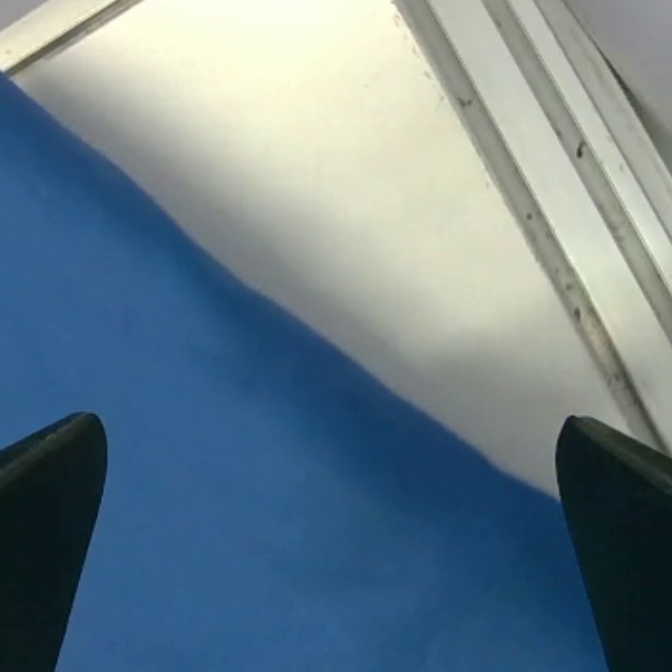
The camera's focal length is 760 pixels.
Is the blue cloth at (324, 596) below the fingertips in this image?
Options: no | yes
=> yes
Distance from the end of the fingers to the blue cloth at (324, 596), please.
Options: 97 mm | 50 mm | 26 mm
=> 97 mm
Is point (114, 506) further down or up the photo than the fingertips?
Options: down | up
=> down
